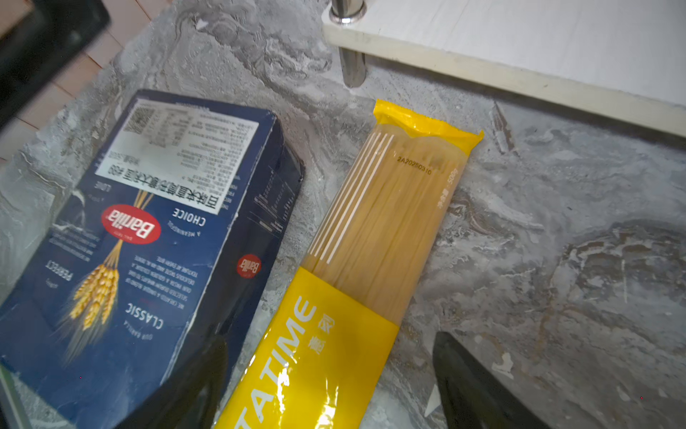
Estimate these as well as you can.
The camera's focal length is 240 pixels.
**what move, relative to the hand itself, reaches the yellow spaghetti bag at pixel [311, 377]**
left 0.8 centimetres, then down 6.1 centimetres, then forward 2.4 centimetres

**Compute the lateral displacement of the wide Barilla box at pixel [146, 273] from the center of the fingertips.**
left 10.5 centimetres

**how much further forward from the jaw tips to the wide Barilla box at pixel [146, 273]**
5.1 centimetres

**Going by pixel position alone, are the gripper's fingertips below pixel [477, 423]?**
no

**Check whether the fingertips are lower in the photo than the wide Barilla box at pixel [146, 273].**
yes

